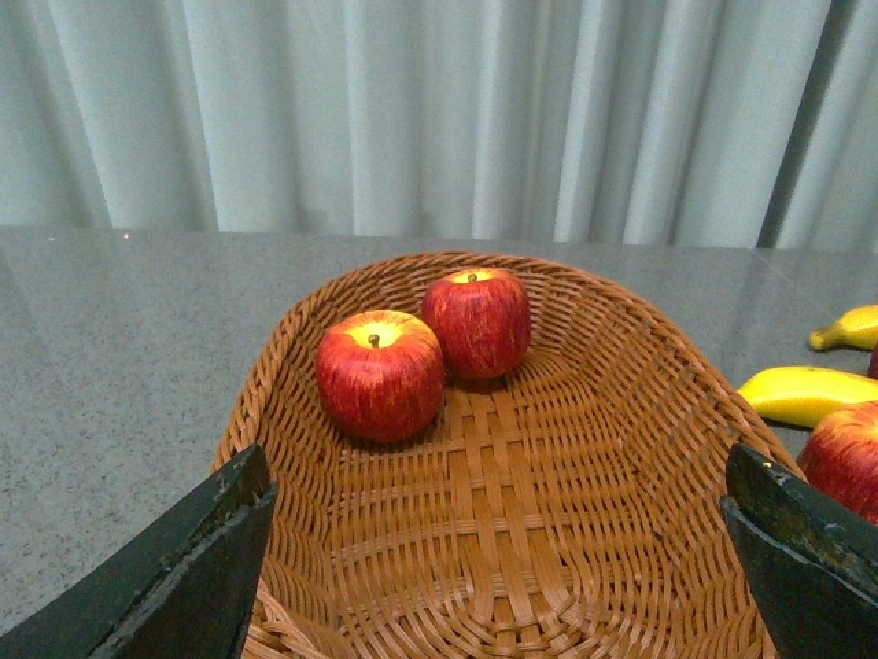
Prompt: How far are the pincers' tips from the banana located at column 788, row 394?
A) 460 mm
B) 667 mm
C) 318 mm
D) 967 mm
Response: C)

Prompt: How far should I advance the hand so its fingertips are level with the apple basket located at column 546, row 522?
A) 107 mm
B) 57 mm
Response: A)

Prompt: How far does the apple basket sit to either side of the jaws?
A) left by 43 mm
B) right by 43 mm
Response: B)

Prompt: Teleop check: in the wrist view, should I jog up or down to line up with the apple basket, and how far?
A) down by 140 mm
B) up by 140 mm
Response: A)

